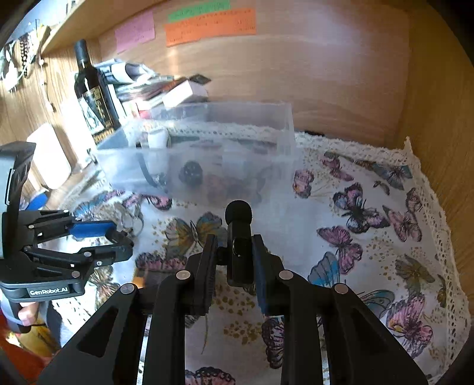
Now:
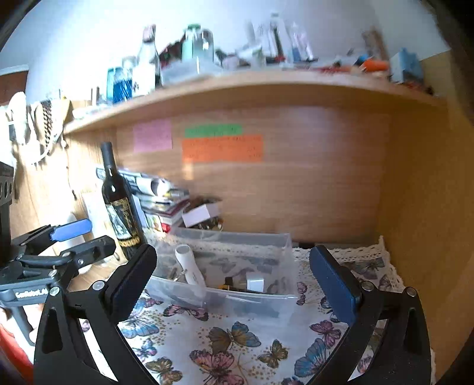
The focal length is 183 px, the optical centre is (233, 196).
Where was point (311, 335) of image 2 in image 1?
[318, 244]
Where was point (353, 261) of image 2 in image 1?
[373, 162]
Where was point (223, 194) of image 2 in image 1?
[212, 75]
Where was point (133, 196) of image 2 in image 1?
[109, 87]
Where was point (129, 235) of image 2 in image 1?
[102, 127]
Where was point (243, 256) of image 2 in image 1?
[233, 138]
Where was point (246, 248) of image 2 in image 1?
[236, 129]
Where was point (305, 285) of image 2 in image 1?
[311, 174]
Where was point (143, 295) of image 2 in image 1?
[105, 188]
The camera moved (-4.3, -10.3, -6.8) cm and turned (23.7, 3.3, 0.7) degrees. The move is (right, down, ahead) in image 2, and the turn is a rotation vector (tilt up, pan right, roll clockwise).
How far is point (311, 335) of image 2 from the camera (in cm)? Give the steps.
Same point in image 1: (318, 244)
Lens distortion: too large to triangulate
Estimated depth: about 19.7 cm
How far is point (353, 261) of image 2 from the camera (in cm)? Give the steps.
Same point in image 1: (373, 162)
Lens distortion: too large to triangulate
Estimated depth: about 32.3 cm
